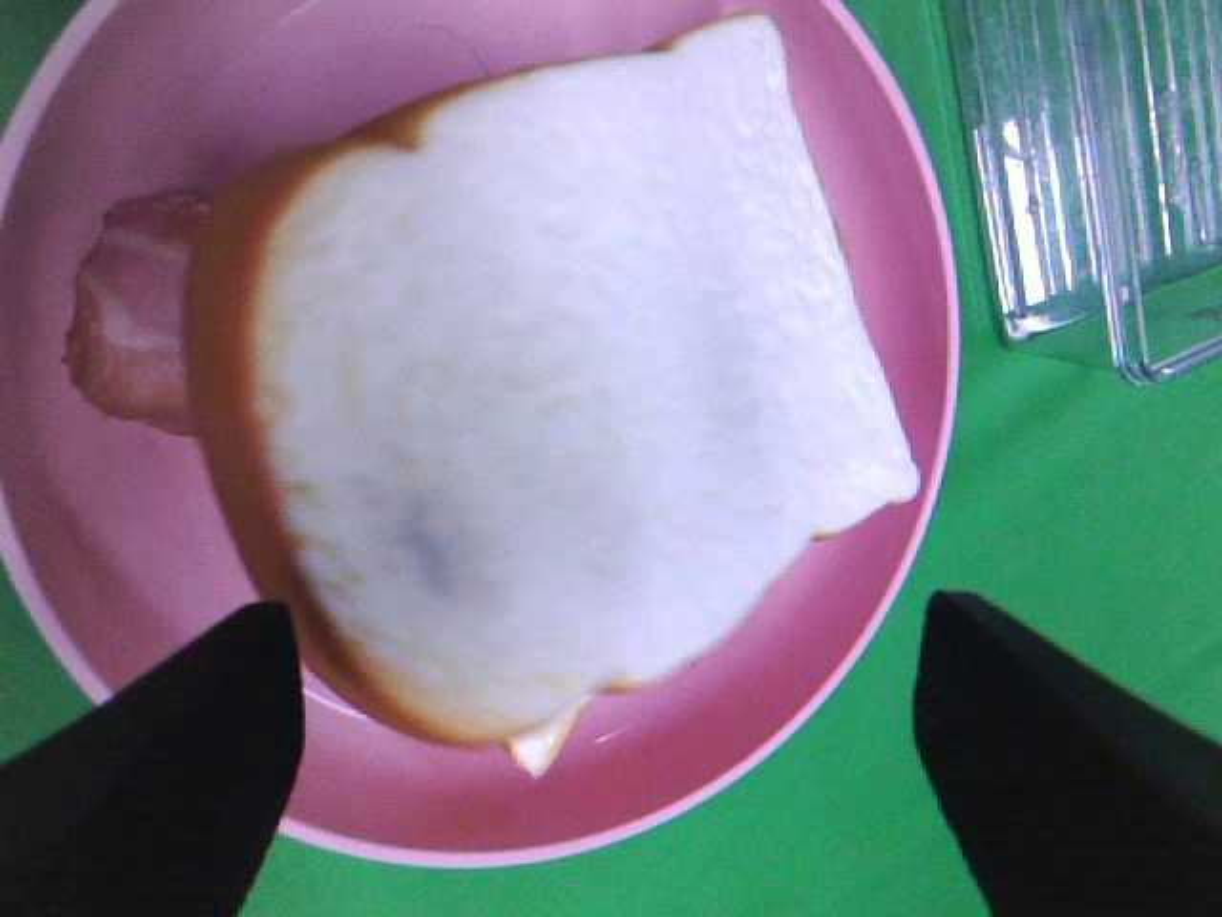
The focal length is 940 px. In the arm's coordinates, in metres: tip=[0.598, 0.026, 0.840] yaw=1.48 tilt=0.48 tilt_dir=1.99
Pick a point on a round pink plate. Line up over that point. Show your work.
Round pink plate: at (167, 94)
Where the gripper would land: (411, 501)
Error right in the picture ≈ -0.046 m
Error up in the picture ≈ 0.082 m
Picture right, in the arm's axes = (cos(yaw), sin(yaw)) = (cos(1.48), sin(1.48)) = (0.091, 0.996)
Picture up, in the arm's axes = (-sin(yaw), cos(yaw)) = (-0.996, 0.091)
Move = error right × picture right + error up × picture up = -0.046 × (0.091, 0.996) + 0.082 × (-0.996, 0.091) = (-0.086, -0.038) m
Target = tip + move = (0.598, 0.026) + (-0.086, -0.038) = (0.512, -0.012) m
Length of the move = √((-0.086)² + (-0.038)²) = 0.094 m
Lined up before moving (within 0.02 m)? 0.094 ≥ 0.02, so no
